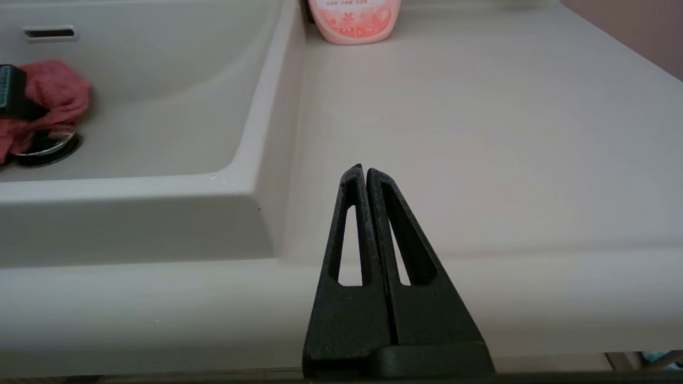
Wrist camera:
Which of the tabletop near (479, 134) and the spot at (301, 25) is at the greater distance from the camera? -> the spot at (301, 25)
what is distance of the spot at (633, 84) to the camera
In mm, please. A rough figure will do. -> about 325mm
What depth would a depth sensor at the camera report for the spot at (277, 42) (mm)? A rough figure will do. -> about 300mm
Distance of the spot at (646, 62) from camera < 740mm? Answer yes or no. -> yes
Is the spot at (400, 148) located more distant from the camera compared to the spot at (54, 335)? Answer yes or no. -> yes
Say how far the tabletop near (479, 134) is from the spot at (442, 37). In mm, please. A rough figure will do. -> about 185mm
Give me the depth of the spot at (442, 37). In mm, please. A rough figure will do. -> about 410mm
